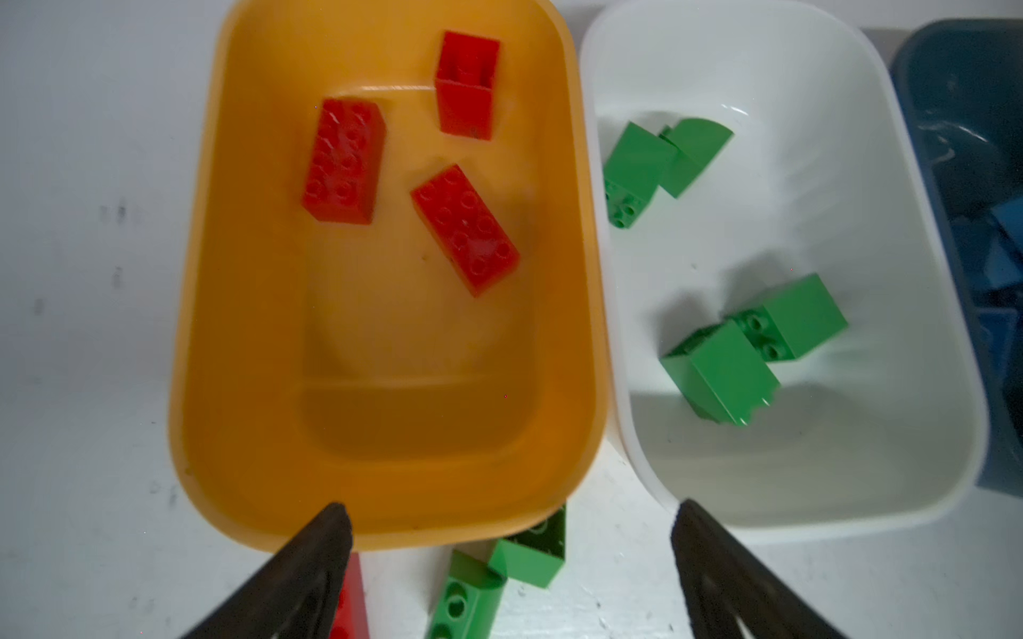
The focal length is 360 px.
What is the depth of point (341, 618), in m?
0.16
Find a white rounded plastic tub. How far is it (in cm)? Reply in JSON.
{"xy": [861, 453], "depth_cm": 18.1}
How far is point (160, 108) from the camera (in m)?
0.22
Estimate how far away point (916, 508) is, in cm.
14.5
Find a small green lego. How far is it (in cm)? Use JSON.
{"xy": [794, 320], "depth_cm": 18.8}
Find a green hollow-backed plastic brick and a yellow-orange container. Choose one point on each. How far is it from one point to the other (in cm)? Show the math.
Green hollow-backed plastic brick: at (715, 367), depth ≈ 18.0 cm
Yellow-orange container: at (367, 389), depth ≈ 19.7 cm
Offset across the image ≈ 18.1 cm
Depth offset = 19.7 - 18.0 = 1.7 cm
Total distance = √(offset across the image² + depth offset²) = √(18.1² + 1.7²) = 18.2 cm
